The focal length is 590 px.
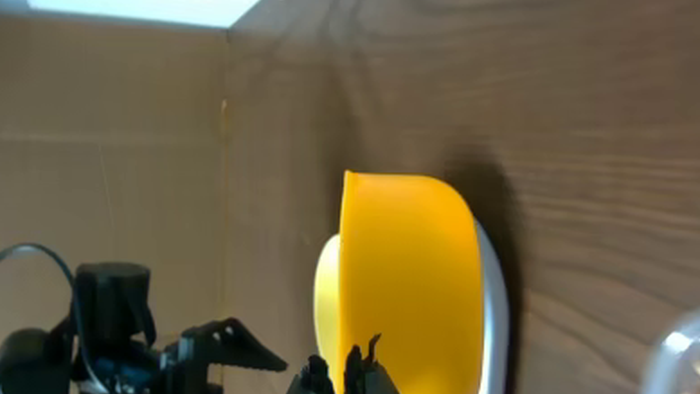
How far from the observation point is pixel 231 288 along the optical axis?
1.095 metres

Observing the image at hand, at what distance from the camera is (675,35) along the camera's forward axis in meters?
0.269

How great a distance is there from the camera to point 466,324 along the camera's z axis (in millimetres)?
129

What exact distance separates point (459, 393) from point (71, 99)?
107.6cm

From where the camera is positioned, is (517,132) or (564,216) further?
(517,132)

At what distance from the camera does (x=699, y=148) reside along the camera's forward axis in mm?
259

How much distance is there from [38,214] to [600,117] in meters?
1.001

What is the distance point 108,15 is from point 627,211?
1011 mm

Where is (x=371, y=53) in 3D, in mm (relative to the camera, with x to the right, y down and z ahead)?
(20, -135, 553)

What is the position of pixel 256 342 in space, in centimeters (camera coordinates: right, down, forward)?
(-8.3, 12.9, 51.0)

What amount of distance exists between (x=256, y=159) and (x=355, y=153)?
1.245 feet

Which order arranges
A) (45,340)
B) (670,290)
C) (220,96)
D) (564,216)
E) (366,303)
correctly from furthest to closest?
(220,96) → (45,340) → (564,216) → (670,290) → (366,303)

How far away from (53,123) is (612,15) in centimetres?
98.6

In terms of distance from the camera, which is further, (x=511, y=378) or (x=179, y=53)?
(x=179, y=53)

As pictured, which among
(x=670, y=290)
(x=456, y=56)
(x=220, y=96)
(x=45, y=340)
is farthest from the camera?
(x=220, y=96)

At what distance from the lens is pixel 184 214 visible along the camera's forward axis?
1.136 metres

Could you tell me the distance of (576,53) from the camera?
322 millimetres

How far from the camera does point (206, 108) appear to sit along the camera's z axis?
3.734ft

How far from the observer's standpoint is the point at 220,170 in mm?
1156

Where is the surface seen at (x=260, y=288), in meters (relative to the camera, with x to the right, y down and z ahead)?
(-0.142, 0.144, 0.911)

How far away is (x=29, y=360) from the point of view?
49.2cm

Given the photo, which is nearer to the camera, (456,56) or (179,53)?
(456,56)

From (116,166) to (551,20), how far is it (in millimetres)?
925
